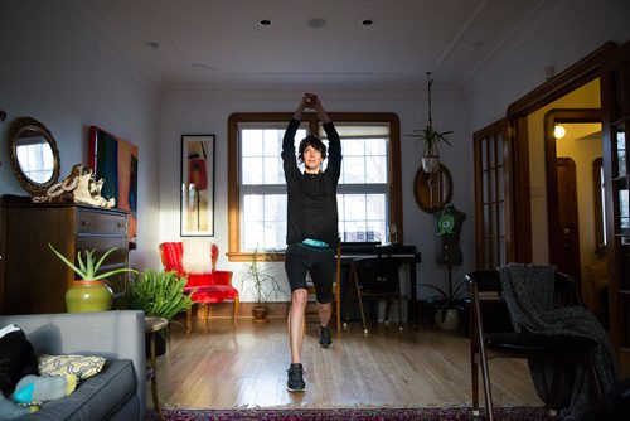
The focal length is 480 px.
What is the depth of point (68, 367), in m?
1.693
